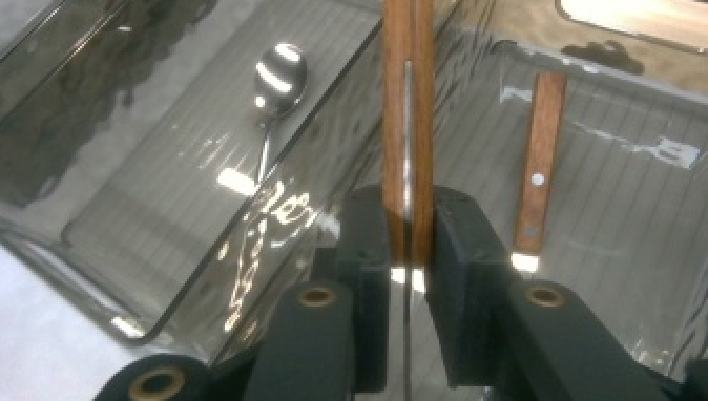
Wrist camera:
Work out how far the wooden-handled knife @ x=410, y=85 is from the camera's viewpoint. Report lengths in cm. Number only. Answer: 8.8
Relative to the camera, is point x=26, y=395 farther off than point x=99, y=198? Answer: No.
Compare the depth of point x=276, y=206 and point x=503, y=269. Which is farther? Answer: point x=276, y=206
How much is the distance from point x=503, y=269 to the wooden-handled knife @ x=410, y=85? Report lengths in cm. Number only. Answer: 3.9
